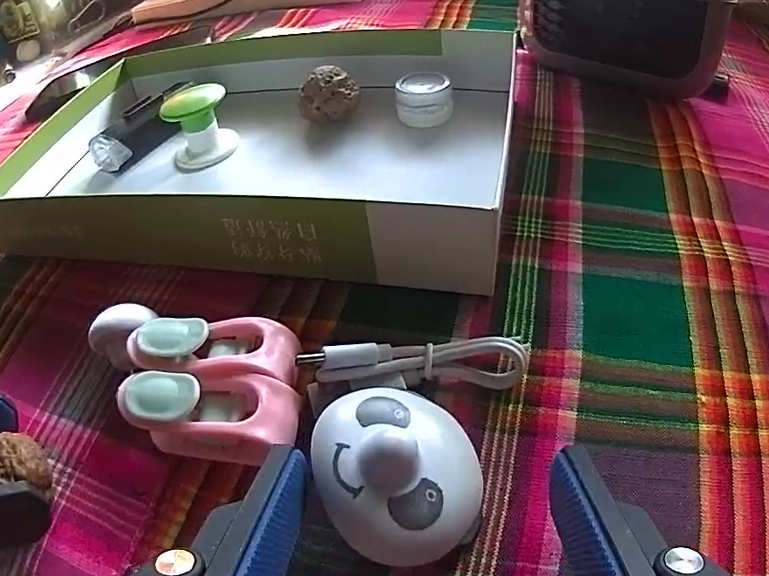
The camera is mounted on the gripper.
[request] The box at x=275, y=218 — depth, in inches? Format: JSON
[reply] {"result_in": 6.3}
[request] What's the minimum gripper opening that fits around the white egg-shaped panda toy at x=395, y=470, in inches? Format: JSON
[reply] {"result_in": 1.4}
[request] Identify the one closer to the camera: the white egg-shaped panda toy at x=395, y=470 or the walnut at x=328, y=97. Format: JSON
[reply] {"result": "white egg-shaped panda toy"}
[request] What distance is there between the white egg-shaped panda toy at x=395, y=470 and the walnut at x=328, y=97, in inches? Format: JSON
[reply] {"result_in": 7.2}
